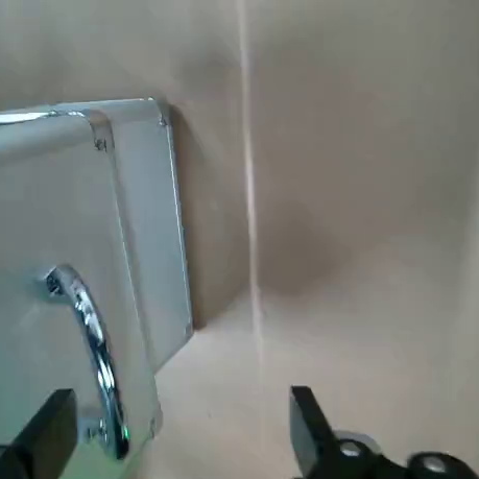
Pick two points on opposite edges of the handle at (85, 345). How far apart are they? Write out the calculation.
Real span ≈ 13.0 cm
Opposite edges: (62, 265), (119, 458)
Apparent span = √((119 - 62)² + (458 - 265)²) = 201 px
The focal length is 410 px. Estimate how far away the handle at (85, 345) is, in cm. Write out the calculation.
Distance = focal length · real span / apparent span = 410 · 13.0 / 201 = 26.5 cm
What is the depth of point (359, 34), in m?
0.261
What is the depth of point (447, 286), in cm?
29.1
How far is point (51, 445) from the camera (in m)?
0.119
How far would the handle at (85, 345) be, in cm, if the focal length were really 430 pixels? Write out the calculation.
Distance = focal length · real span / apparent span = 430 · 13.0 / 201 = 27.8 cm
